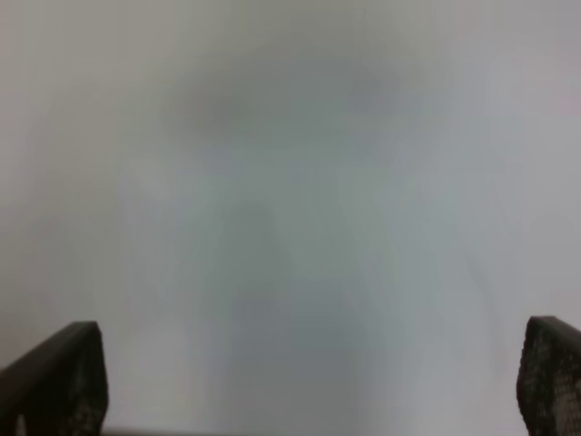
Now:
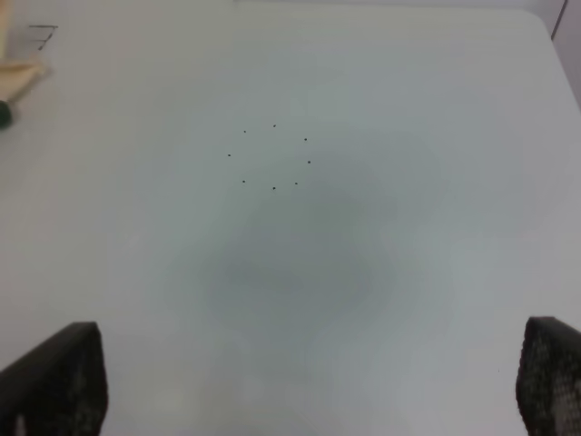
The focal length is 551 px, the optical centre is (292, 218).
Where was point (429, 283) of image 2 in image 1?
[471, 127]
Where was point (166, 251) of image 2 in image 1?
[153, 88]
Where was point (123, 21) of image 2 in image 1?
out of view
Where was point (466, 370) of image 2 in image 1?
[505, 231]
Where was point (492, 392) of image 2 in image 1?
[532, 257]
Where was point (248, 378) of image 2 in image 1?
[257, 242]
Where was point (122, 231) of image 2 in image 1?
[96, 61]
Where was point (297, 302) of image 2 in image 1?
[311, 152]
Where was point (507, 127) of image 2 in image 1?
out of view
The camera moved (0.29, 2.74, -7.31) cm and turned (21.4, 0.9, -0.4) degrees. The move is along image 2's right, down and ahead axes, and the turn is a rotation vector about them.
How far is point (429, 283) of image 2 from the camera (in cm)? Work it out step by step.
In image 1: (471, 127)
Lens distortion: small
Without the rotation = (471, 127) rotated by (-21.4, -0.9, 0.4) degrees = (463, 337)
Shift in y = 337 − 283 = 54 px
Pixels from centre = 337 − 218 = 119 px
Depth = (focal length × move down − pixels from centre × move ahead) / shift = (551 × 2.74 − 119 × (-7.31)) / 54 = (1509.74 − (-869.89)) / 54 = 2379.63 / 54 = 44.1 cm
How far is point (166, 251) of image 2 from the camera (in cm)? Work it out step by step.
In image 1: (153, 88)
Lens distortion: small
Without the rotation = (153, 88) rotated by (-21.4, -0.9, 0.4) degrees = (146, 296)
Shift in y = 296 − 251 = 45 px
Pixels from centre = 296 − 218 = 78 px
Depth = (focal length × move down − pixels from centre × move ahead) / shift = (551 × 2.74 − 78 × (-7.31)) / 45 = (1509.74 − (-570.18)) / 45 = 2079.92 / 45 = 46.2 cm
